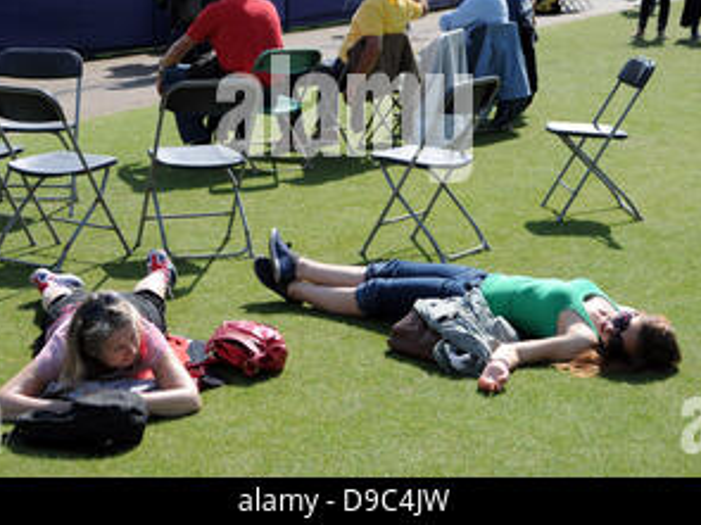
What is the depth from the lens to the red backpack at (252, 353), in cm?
469.1
